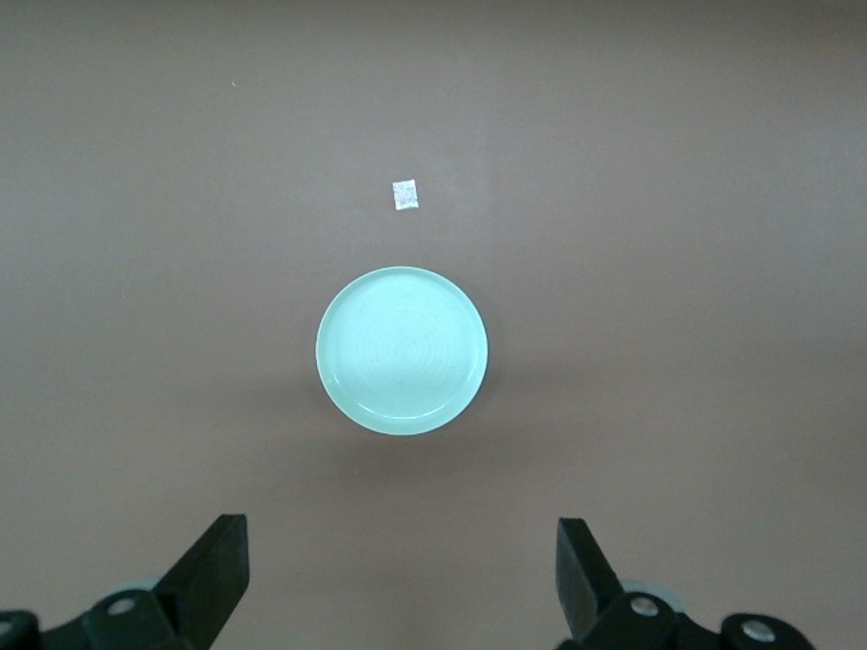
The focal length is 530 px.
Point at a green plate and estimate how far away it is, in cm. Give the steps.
Position in the image: (404, 350)
Endpoints: (316, 351), (488, 351)
Span in the image = 488 - 316 = 172 px
Actual span ≈ 18.7 cm
Depth = focal length × actual span / span in the image = 530 × 18.7 / 172 = 57.6 cm
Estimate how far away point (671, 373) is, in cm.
59.8
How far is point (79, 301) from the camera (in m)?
0.565
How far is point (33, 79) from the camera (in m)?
0.535
